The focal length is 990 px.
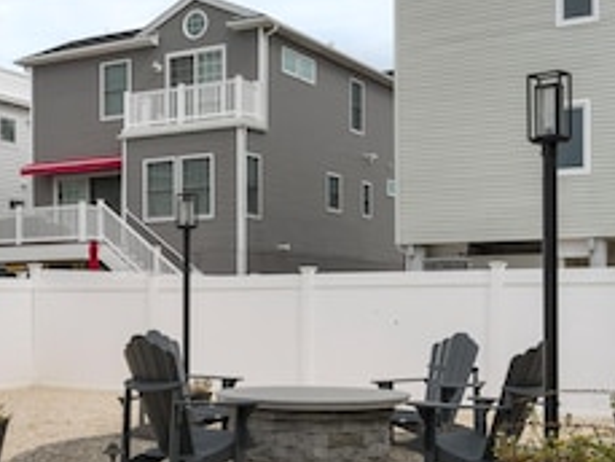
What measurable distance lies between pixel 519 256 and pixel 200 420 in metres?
11.8

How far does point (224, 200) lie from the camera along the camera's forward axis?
22690 mm

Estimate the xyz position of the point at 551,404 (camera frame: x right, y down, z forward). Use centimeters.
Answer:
(188, 136, 806)

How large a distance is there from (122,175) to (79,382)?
8903 millimetres

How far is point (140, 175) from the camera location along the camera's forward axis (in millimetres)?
23521

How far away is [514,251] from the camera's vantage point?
20.5m

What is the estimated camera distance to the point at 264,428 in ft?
32.0

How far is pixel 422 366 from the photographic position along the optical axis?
14.8 meters

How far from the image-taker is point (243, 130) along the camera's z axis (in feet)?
73.9

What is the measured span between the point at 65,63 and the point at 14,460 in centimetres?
1719

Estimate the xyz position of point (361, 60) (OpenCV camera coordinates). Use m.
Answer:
(1.32, -4.47, 26.86)

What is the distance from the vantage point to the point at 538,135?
27.5 feet

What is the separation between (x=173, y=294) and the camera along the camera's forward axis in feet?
52.6

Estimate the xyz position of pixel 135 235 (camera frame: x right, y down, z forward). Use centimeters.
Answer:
(-381, 9, 2160)

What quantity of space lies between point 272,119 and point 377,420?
14.3 metres

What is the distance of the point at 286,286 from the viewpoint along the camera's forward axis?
51.0ft

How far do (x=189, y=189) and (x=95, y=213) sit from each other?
234cm

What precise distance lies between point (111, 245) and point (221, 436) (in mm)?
13215
